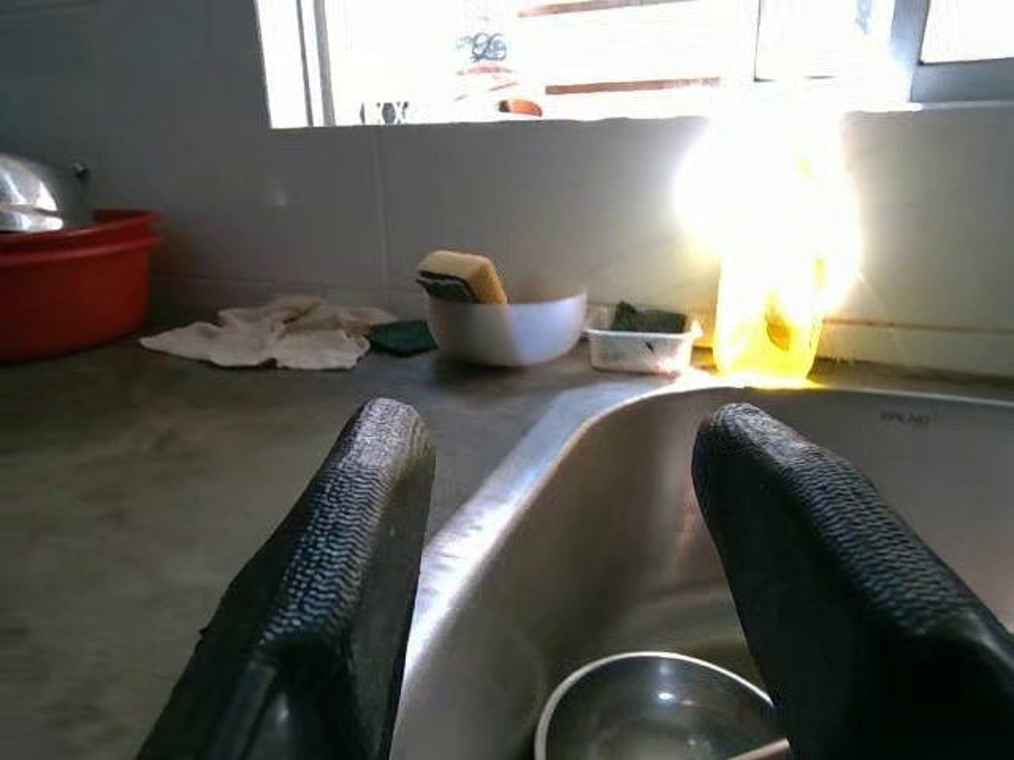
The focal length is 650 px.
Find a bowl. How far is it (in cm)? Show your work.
Location: (529, 333)
Edges: (433, 333), (582, 328)
Size in pixels = √((582 - 433)² + (333 - 328)²) = 149 px
Physical size ≈ 12.1 cm
Distance from the camera = focal length · physical size / size in pixels = 650 · 12.1 / 149 = 52.8 cm
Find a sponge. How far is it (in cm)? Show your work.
Location: (452, 276)
Edges: (460, 299), (465, 254)
Size in pixels = √((465 - 460)² + (299 - 254)²) = 45 px
Physical size ≈ 3.5 cm
Distance from the camera = focal length · physical size / size in pixels = 650 · 3.5 / 45 = 50.6 cm
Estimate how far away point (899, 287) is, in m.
0.50
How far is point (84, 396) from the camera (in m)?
0.47
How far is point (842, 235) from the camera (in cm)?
50.4
